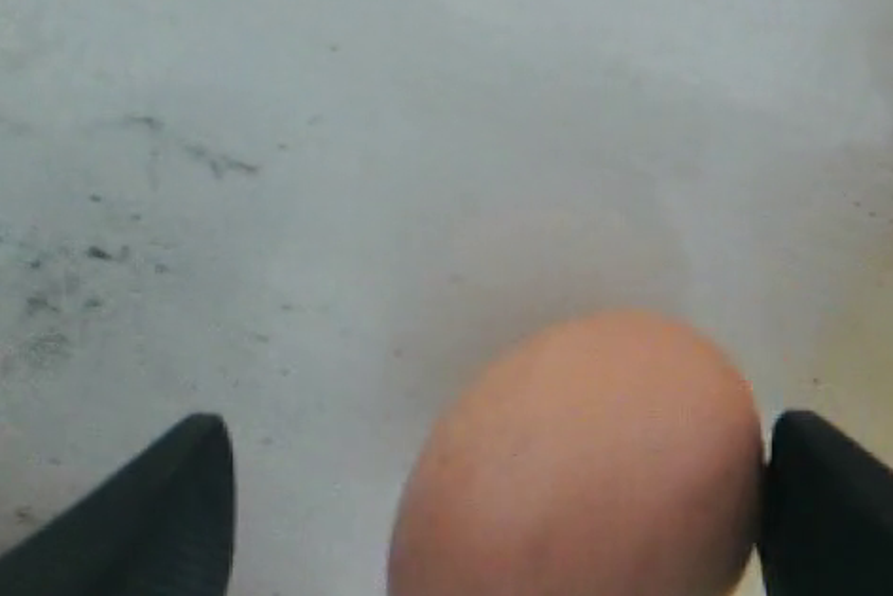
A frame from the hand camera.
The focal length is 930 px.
Could you tell me how far to the left or right the brown egg at (x=579, y=511) is from the fingers in centimetres? Number only. Count right as positive.
Answer:
0.8
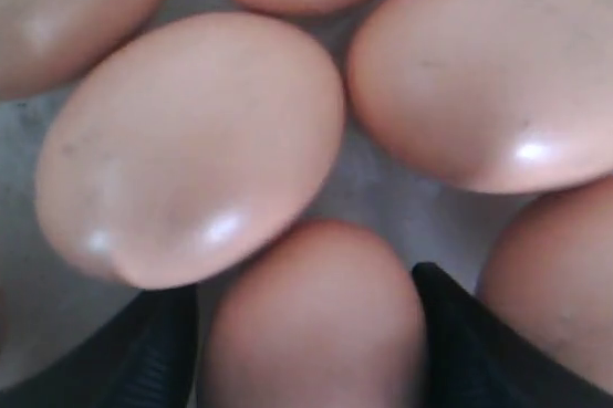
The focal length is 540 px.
Could you tell me how far to the left or right the brown egg at (x=505, y=72) is from the fingers in centimetres? Number only. Use signs: + is right.
Answer:
3.0
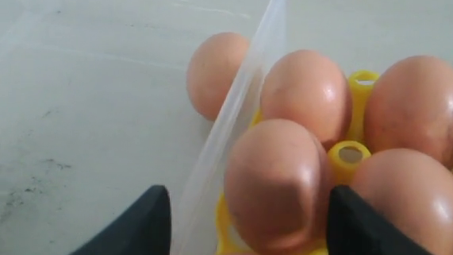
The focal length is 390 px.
Could you tell me how far to the left or right the brown egg at (x=418, y=109) is from the fingers in centimetres? Number only. Use signs: + is right.
Answer:
6.3
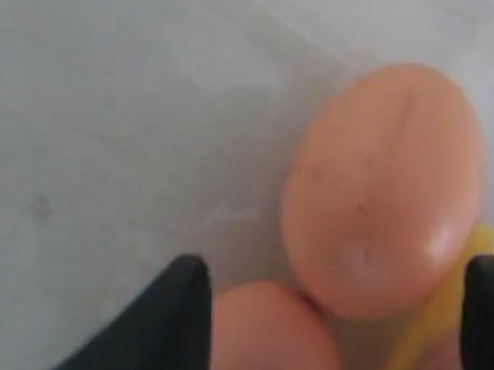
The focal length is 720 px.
Could you tell me how far to the left or right the brown egg at (x=383, y=190) is from the fingers in centimetres? Number only. Use signs: + is right.
Answer:
0.8
